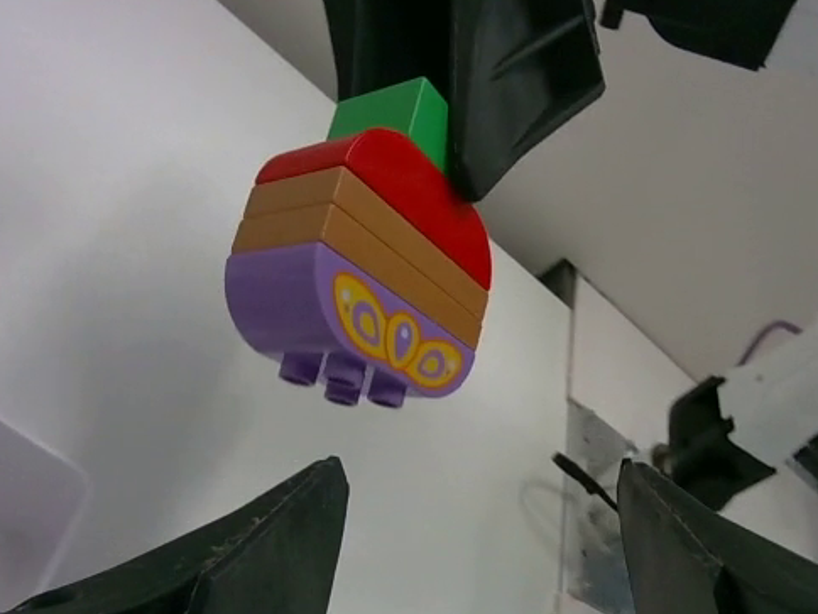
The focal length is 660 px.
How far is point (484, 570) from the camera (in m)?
0.470
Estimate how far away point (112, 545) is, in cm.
30.8
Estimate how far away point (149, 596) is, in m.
0.076
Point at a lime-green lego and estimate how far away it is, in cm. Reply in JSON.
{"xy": [409, 107], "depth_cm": 16.7}
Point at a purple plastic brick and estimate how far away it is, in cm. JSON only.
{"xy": [278, 288], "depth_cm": 14.4}
